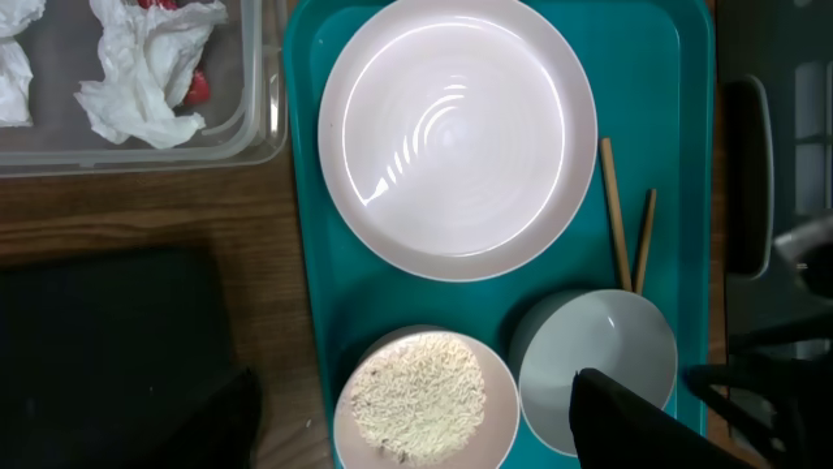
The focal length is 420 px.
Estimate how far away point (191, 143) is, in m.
0.25
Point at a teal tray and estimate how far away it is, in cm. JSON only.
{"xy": [641, 41], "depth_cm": 31.0}
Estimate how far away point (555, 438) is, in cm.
29.3
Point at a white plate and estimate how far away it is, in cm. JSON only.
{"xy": [458, 117], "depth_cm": 28.5}
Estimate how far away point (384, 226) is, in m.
0.28
